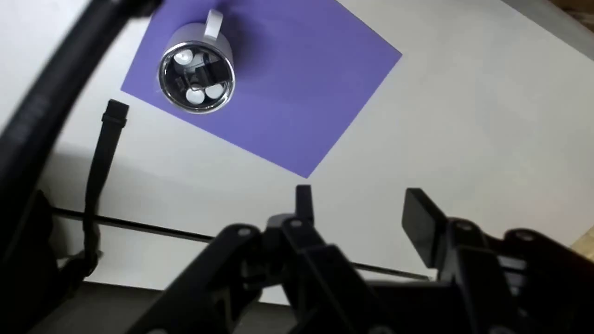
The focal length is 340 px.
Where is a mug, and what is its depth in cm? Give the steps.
Pixel: (196, 72)
Opposite edges: (185, 25), (206, 113)
Size in the image = √((206 - 185)² + (113 - 25)²) = 90 px
Actual size ≈ 11.3 cm
Depth = focal length · actual size / size in the image = 340 · 11.3 / 90 = 42.7 cm
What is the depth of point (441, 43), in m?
0.527
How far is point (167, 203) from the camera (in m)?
0.597
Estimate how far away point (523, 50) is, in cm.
56.2
